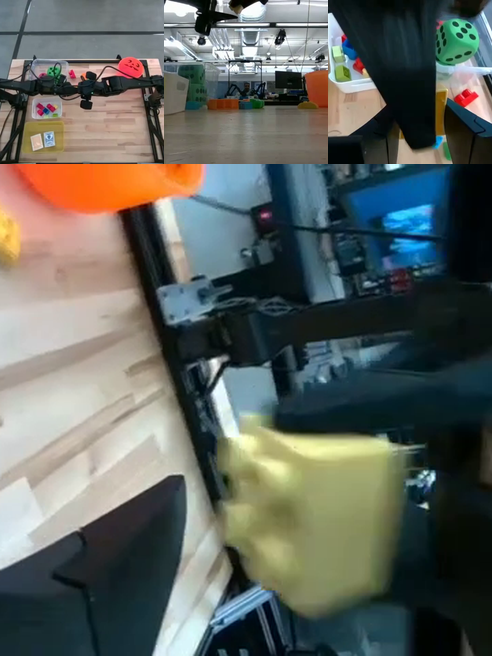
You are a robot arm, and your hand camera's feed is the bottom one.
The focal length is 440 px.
Distance from the claw tips to the yellow block at x=316, y=524 is estimated at 3 cm.
